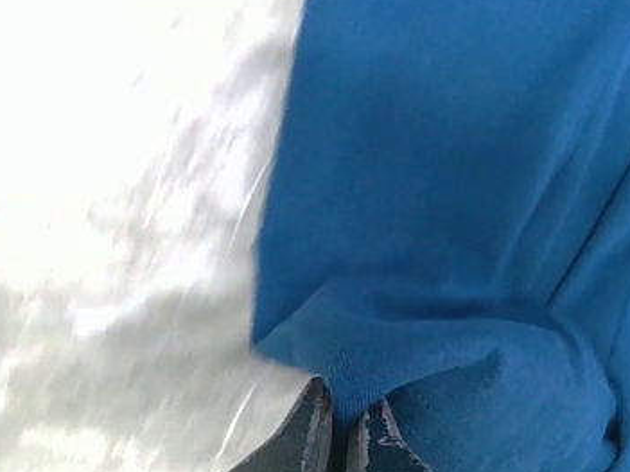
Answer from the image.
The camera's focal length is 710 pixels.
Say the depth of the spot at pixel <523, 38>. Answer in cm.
It's 19.3 cm away.
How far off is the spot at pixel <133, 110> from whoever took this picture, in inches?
Around 7.1 in.
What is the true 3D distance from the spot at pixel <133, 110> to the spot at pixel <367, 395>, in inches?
About 3.8 in.
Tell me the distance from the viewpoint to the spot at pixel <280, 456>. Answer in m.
About 0.098 m from the camera.
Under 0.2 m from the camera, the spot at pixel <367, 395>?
yes
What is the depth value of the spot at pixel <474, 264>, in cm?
Maybe 20.1 cm.
